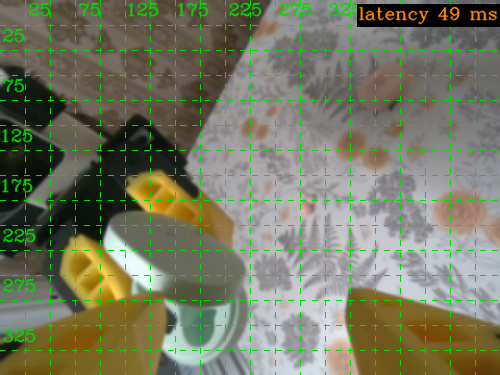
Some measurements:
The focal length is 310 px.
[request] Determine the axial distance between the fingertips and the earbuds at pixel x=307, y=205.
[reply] The earbuds at pixel x=307, y=205: 0.287 m.
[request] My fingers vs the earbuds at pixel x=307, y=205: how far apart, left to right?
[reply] Should be 0.074 m to the right.
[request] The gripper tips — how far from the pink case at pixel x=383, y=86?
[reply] Estimated at 0.336 m.
